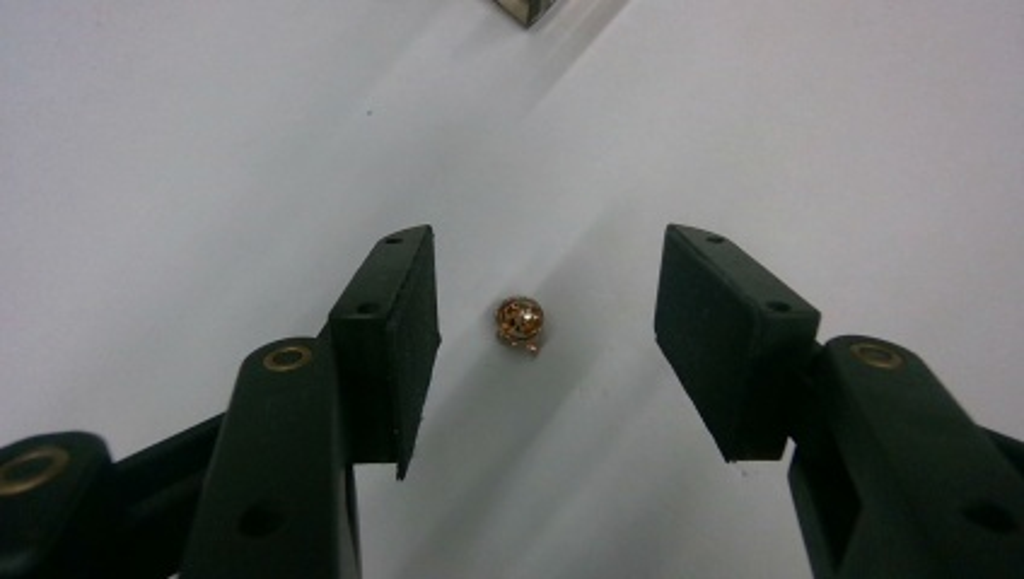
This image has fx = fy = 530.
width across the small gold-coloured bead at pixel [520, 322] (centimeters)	1.1
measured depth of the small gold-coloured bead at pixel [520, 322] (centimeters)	12.7
